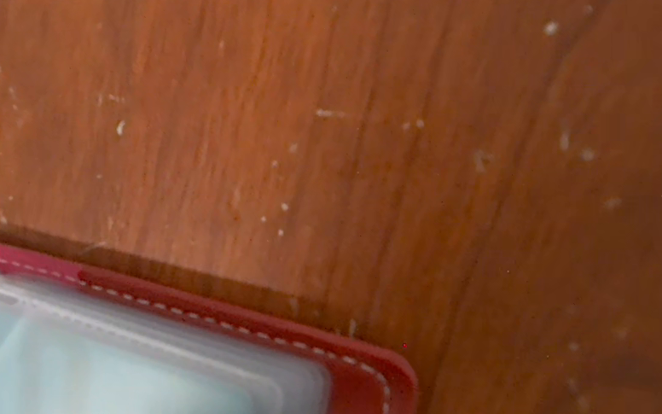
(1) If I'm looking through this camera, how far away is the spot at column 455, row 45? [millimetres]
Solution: 87 millimetres.
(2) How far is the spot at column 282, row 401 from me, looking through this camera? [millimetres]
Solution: 84 millimetres.
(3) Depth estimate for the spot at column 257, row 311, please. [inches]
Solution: 3.7 inches.
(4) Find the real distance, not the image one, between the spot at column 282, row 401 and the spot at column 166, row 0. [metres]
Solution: 0.061 metres.
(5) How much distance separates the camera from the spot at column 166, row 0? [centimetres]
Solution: 9.0 centimetres.
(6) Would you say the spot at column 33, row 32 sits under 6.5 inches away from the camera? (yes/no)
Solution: Yes.
